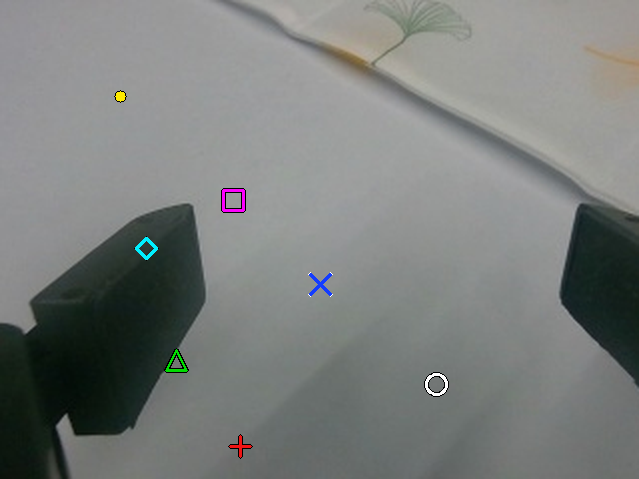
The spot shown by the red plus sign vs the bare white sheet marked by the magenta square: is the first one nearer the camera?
Yes
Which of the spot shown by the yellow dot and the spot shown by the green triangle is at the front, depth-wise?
The spot shown by the green triangle
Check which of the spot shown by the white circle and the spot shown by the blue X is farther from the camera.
The spot shown by the blue X
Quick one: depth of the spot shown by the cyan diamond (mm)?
80 millimetres
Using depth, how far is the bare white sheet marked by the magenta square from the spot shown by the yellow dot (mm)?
99 millimetres
